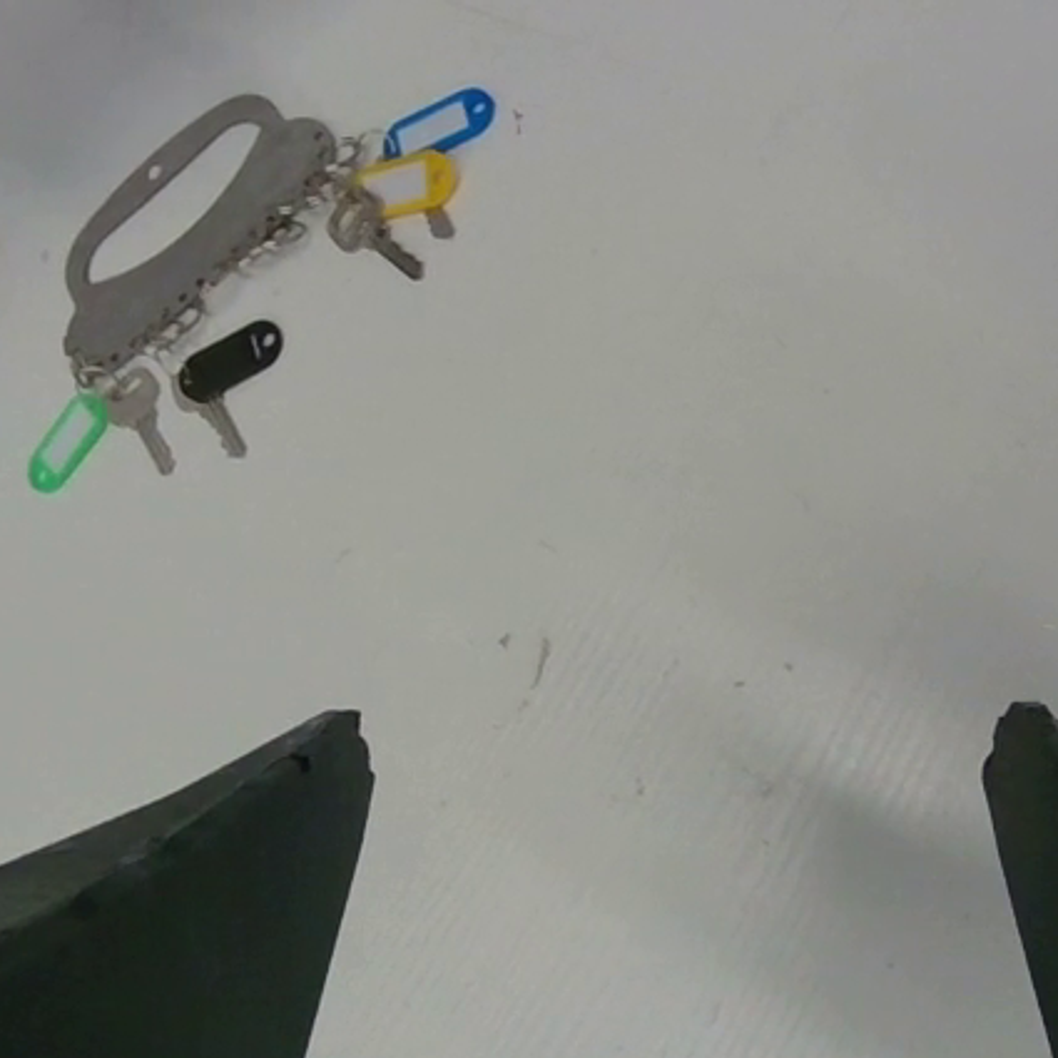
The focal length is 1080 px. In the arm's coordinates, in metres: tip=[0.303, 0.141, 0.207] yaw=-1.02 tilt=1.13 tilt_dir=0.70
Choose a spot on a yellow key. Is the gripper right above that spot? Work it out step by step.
Yellow key: pixel (409, 180)
Where the gripper would land: (877, 799)
Error right in the picture ≈ -0.175 m
Error up in the picture ≈ 0.247 m
Picture right, in the arm's axes = (cos(yaw), sin(yaw)) = (cos(-1.02), sin(-1.02)) = (0.523, -0.852)
Picture up, in the arm's axes = (-sin(yaw), cos(yaw)) = (0.852, 0.523)
Move = error right × picture right + error up × picture up = -0.175 × (0.523, -0.852) + 0.247 × (0.852, 0.523) = (0.119, 0.278) m
Target = tip + move = (0.303, 0.141) + (0.119, 0.278) = (0.422, 0.419) m
Distance to move = √(0.119² + 0.278²) = 0.302 m
Lined up (within 0.02 m)? 0.302 ≥ 0.02, so no
